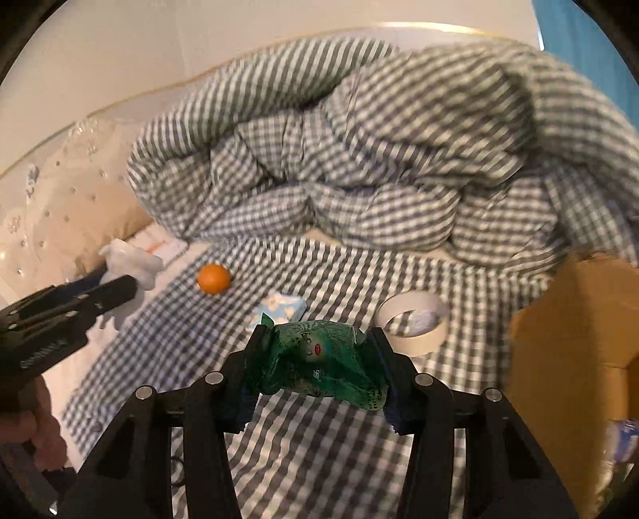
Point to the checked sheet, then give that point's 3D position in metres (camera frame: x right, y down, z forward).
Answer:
[304,435], at (-0.015, 0.160, 0.196)

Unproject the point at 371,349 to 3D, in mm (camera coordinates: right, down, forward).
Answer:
(22, 35, 101)

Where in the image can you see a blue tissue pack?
(282,310)

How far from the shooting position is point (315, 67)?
325 mm

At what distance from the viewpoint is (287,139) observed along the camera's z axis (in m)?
0.407

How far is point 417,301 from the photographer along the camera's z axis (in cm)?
29.3

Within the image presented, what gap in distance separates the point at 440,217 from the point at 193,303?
42.0 centimetres

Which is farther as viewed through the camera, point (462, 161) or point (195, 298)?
point (195, 298)

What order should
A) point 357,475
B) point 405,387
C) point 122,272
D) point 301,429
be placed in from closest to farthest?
point 405,387 → point 122,272 → point 357,475 → point 301,429

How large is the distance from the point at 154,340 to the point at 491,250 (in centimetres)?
53.6

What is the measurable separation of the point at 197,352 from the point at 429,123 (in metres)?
0.438

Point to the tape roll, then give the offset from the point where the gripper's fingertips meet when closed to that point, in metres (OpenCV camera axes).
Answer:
(413, 321), offset (0.117, 0.031, 0.159)

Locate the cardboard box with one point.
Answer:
[575,339]

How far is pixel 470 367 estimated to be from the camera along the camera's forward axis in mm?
224

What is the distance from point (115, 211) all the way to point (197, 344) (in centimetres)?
67.3

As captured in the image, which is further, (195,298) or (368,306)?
(195,298)

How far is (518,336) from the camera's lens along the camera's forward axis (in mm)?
172

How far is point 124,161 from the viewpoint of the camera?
886 mm

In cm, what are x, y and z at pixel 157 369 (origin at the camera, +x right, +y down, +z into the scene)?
(-23.1, 14.5, 27.5)

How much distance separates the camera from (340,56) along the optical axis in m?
0.321

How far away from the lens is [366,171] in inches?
14.06

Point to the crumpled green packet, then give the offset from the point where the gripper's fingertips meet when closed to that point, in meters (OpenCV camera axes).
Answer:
[320,361], offset (-0.001, 0.006, -0.022)

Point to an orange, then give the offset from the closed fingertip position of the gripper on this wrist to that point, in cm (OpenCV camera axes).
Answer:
(214, 278), offset (-17.4, -1.9, 25.2)
